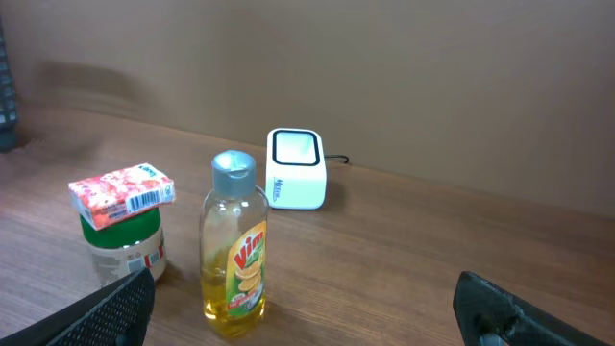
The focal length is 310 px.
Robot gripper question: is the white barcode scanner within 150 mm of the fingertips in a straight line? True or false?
False
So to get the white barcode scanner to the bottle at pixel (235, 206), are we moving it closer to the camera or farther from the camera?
Closer
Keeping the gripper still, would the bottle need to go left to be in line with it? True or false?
False
